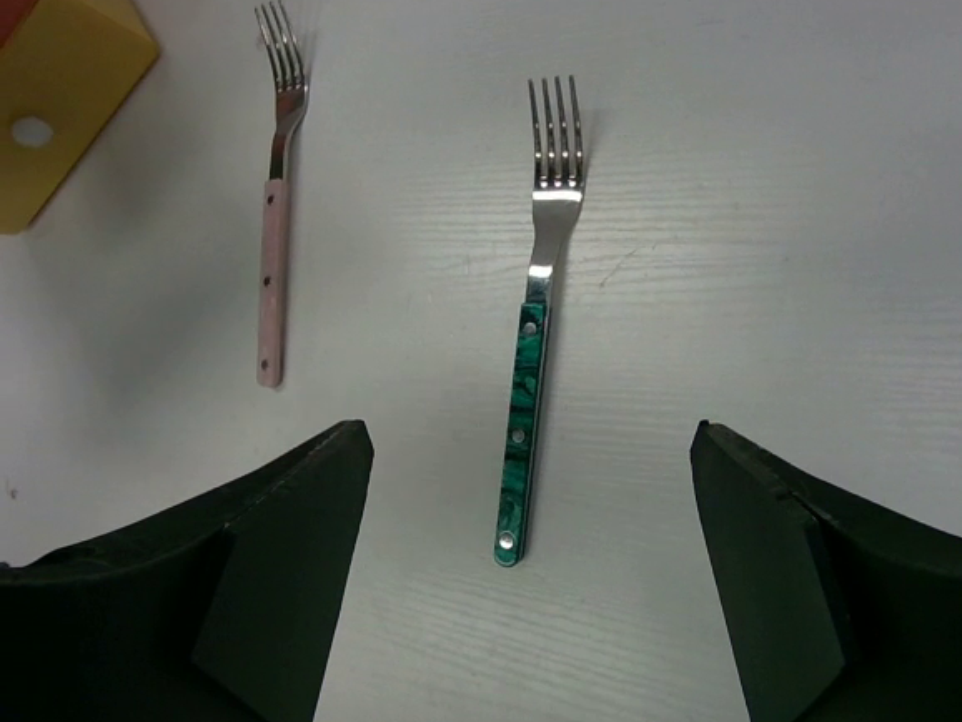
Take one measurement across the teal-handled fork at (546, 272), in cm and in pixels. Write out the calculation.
Real span ~ 20.4 cm
Edge pixels: (525, 551), (561, 83)
Apparent span = sqrt((561 - 525)**2 + (551 - 83)**2) = 469 px
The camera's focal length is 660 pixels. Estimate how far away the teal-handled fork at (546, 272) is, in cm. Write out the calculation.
Distance = focal length * real span / apparent span = 660 * 20.4 / 469 = 28.7 cm
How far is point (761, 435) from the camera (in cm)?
25.0
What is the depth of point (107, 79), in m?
0.423
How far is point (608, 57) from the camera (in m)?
0.295
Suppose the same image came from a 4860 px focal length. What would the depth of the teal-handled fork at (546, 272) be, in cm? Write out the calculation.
Distance = focal length * real span / apparent span = 4860 * 20.4 / 469 = 211.4 cm
